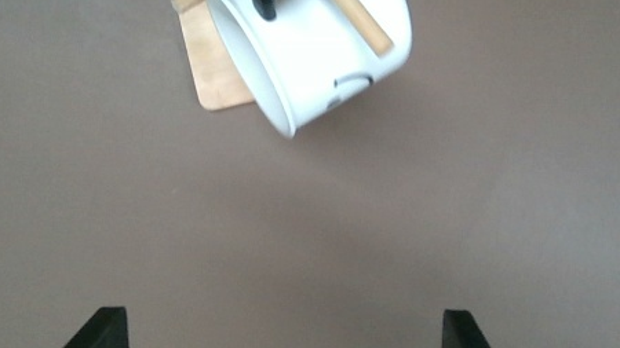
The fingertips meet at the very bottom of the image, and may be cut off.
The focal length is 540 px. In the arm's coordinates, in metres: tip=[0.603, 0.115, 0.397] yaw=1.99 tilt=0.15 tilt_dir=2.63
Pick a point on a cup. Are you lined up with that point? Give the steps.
Cup: pixel (316, 36)
Going straight down, the gripper lands at: (264, 196)
Error right in the picture ≈ 0.024 m
Error up in the picture ≈ 0.113 m
Picture right, in the arm's axes = (cos(yaw), sin(yaw)) = (cos(1.99), sin(1.99)) = (-0.407, 0.913)
Picture up, in the arm's axes = (-sin(yaw), cos(yaw)) = (-0.913, -0.407)
Move = error right · picture right + error up · picture up = 0.024 · (-0.407, 0.913) + 0.113 · (-0.913, -0.407) = (-0.113, -0.024) m
Goal = tip + move = (0.603, 0.115) + (-0.113, -0.024) = (0.490, 0.091) m
Length of the move = √((-0.113)² + (-0.024)²) = 0.116 m
Lined up (within 0.02 m)? 0.116 ≥ 0.02, so no
